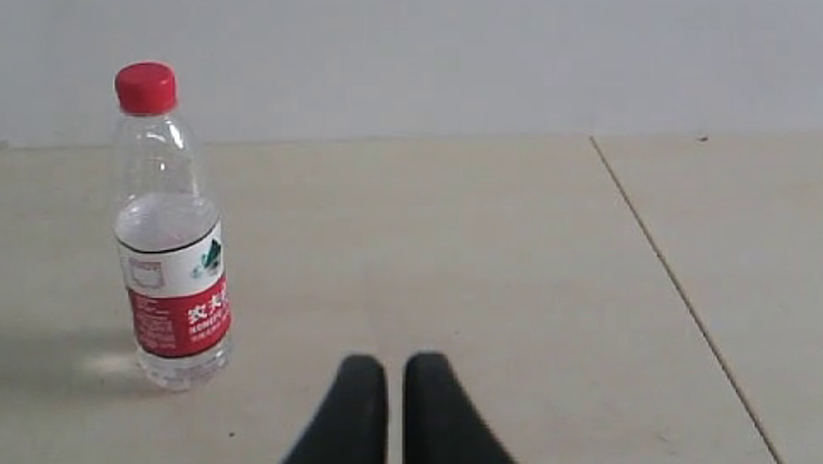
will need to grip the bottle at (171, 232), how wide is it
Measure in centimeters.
I'd put it at 6.3 cm.
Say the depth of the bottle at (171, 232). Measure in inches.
Depth: 20.3 in.
